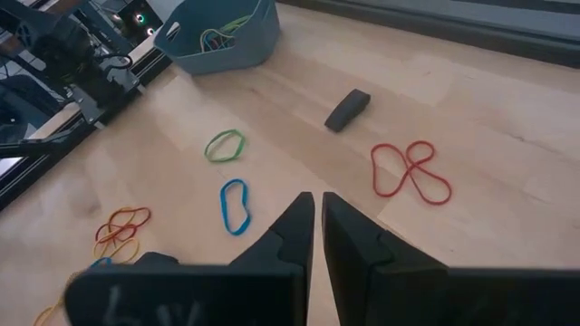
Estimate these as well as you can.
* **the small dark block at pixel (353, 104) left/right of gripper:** right
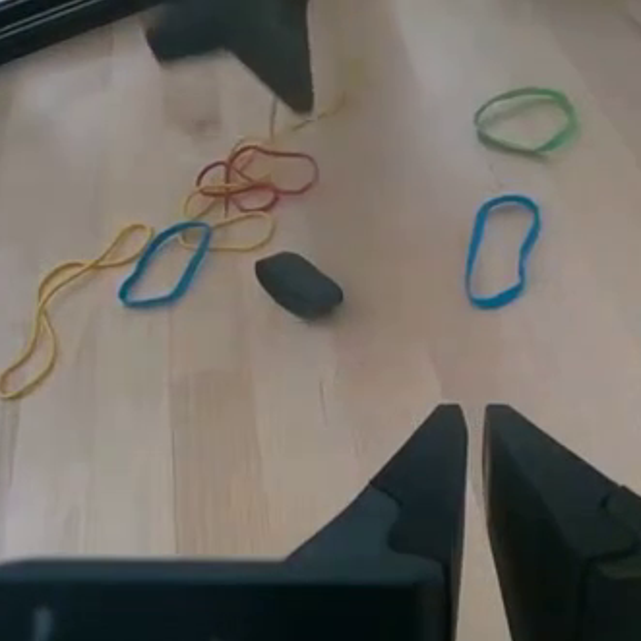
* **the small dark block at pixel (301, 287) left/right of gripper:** left
